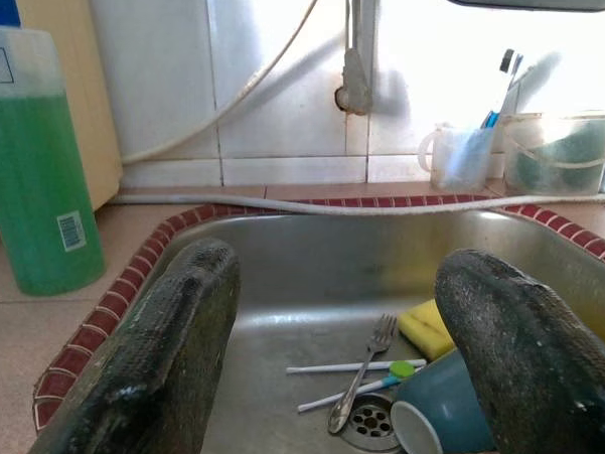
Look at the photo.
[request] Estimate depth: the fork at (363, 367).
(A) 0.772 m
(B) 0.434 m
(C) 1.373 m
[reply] B
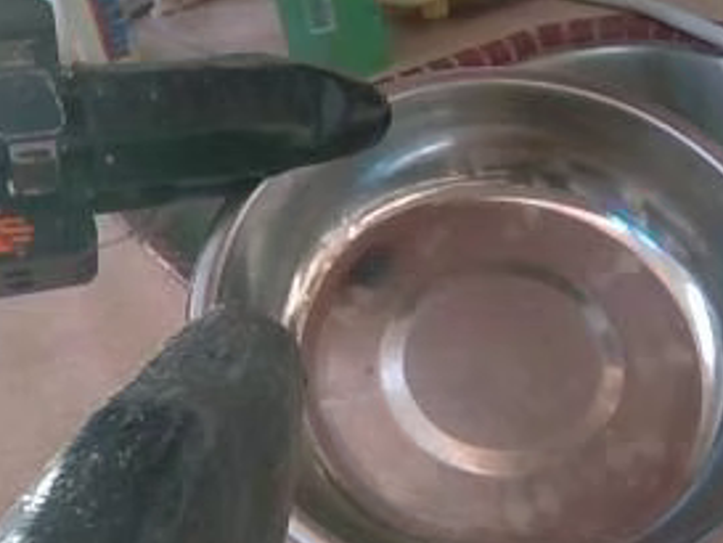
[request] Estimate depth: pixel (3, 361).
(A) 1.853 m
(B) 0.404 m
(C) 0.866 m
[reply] B
